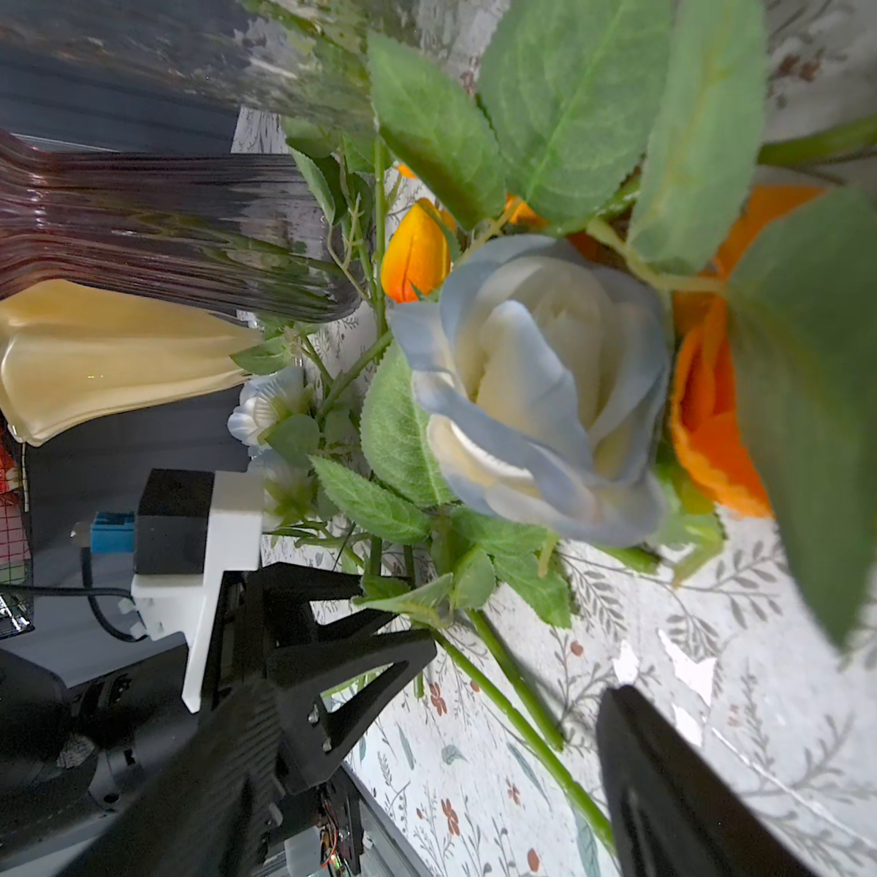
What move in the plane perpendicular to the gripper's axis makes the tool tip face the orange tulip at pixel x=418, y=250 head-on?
Go 0.012 m left and 0.056 m up.
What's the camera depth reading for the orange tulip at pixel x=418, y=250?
Approximately 0.220 m.
